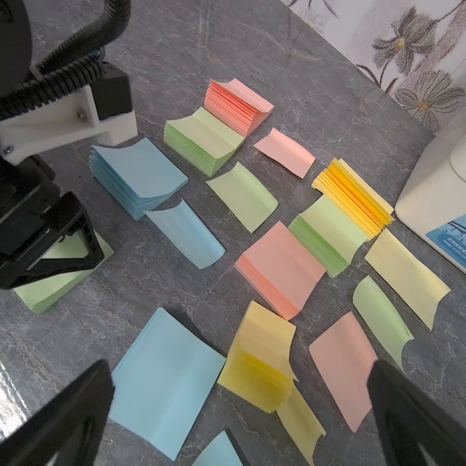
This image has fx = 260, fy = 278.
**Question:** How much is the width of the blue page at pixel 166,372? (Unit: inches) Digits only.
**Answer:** 3.0

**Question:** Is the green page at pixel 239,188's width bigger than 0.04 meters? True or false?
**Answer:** True.

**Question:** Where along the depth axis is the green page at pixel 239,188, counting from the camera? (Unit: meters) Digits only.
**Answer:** 0.343

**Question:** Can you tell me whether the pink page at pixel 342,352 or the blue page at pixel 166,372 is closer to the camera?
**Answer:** blue page

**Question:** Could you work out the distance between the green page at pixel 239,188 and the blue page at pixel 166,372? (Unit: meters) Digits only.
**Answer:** 0.212

